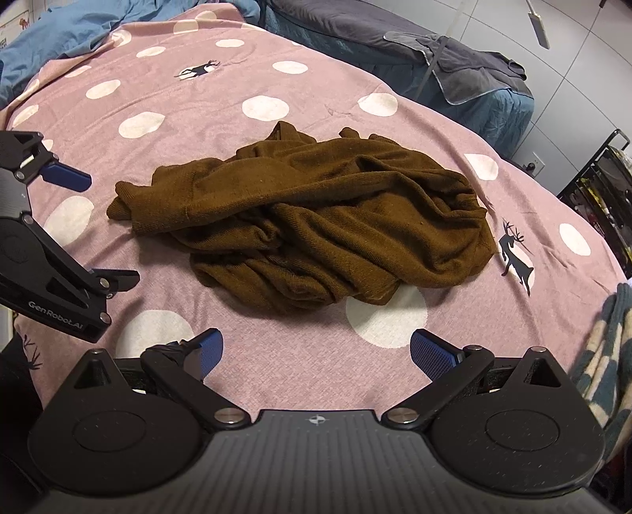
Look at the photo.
The depth of the point at (475, 31) exceeds that of the grey-covered bed at (355, 23) by 0.13 m.
The camera is separated from the grey towel at (466, 55) by 0.66 m.
Between the point at (244, 305) and the point at (382, 458), the one lying at greater depth is the point at (244, 305).
The distance between the lens and the point at (441, 101) is 0.73 m.
The point at (166, 211) and the point at (208, 65) differ in depth, and the closer of them is the point at (166, 211).
The range from the camera to the point at (156, 330) is 0.19 m.
